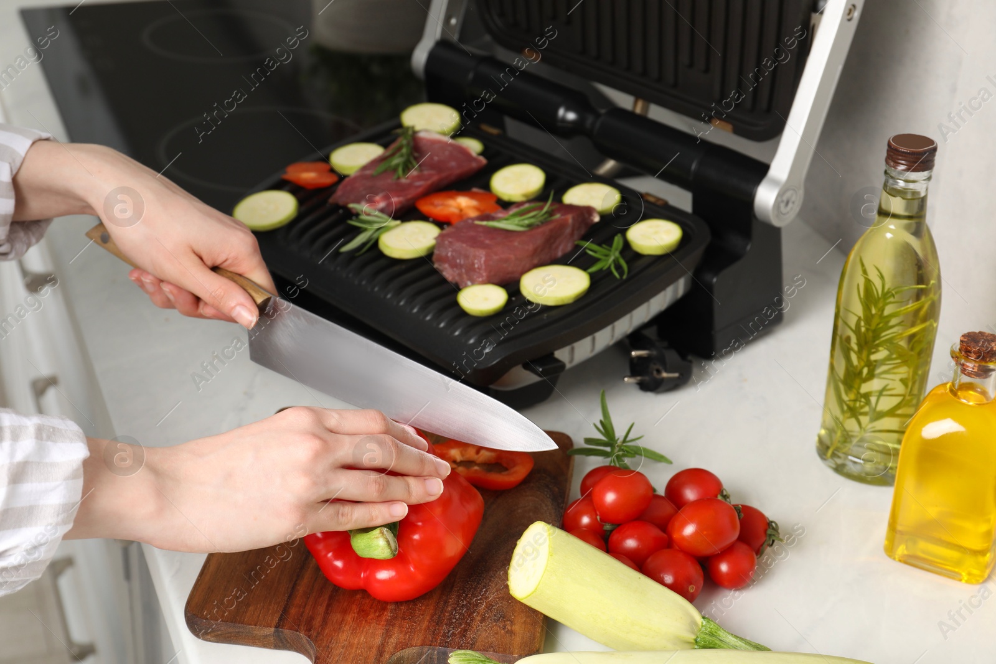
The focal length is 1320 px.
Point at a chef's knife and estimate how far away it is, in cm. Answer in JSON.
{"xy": [370, 371], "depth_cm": 85.6}
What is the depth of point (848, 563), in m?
0.83
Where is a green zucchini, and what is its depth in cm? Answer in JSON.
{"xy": [607, 597], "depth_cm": 74.8}
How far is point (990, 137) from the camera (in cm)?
90.1
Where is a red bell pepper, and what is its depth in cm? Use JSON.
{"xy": [408, 547], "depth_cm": 77.2}
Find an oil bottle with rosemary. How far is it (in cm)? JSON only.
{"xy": [883, 325], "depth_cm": 82.4}
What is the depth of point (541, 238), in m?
0.96
